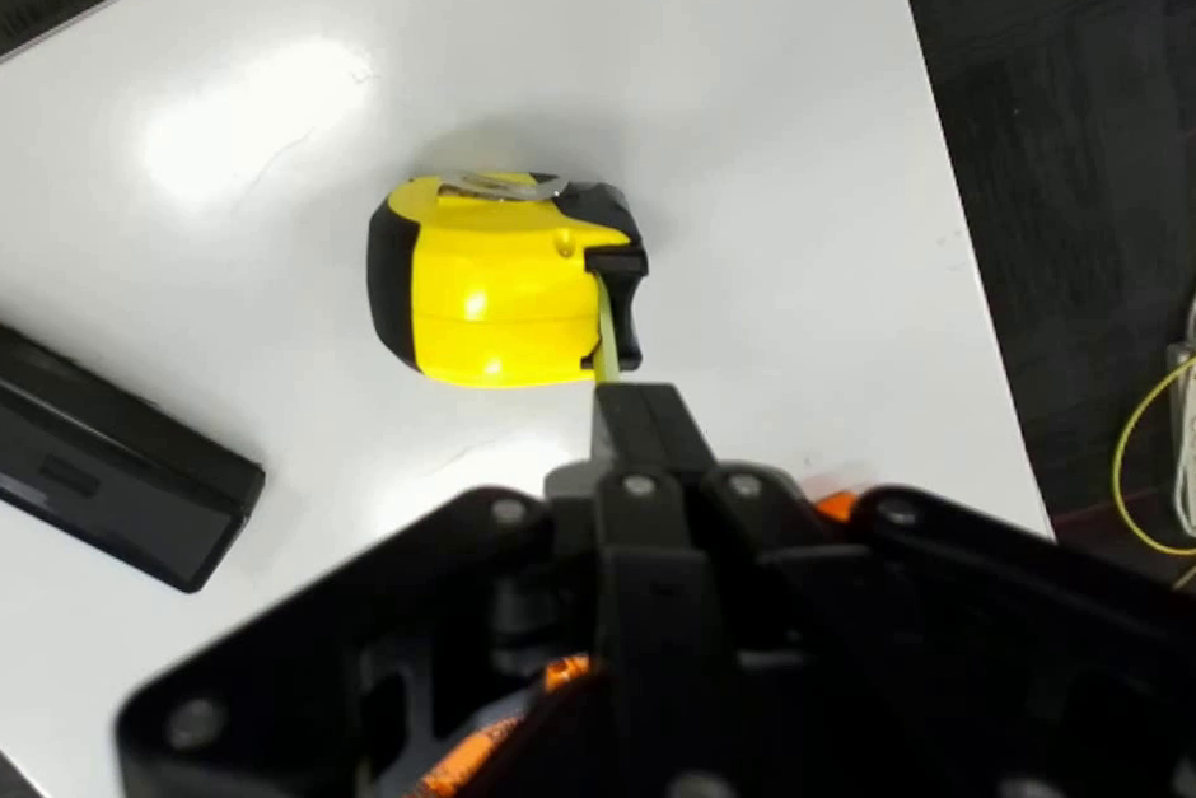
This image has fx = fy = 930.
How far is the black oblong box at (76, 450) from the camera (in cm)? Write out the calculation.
Actual size ~ 5.3 cm
Edge pixels: (41, 518), (111, 383)
Size in pixels = sqrt((111 - 41)**2 + (518 - 383)**2) = 152 px
Depth = focal length * actual size / size in pixels = 930 * 5.3 / 152 = 32.4 cm
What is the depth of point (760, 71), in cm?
28.8
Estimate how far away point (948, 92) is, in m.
1.281
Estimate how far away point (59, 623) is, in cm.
39.3
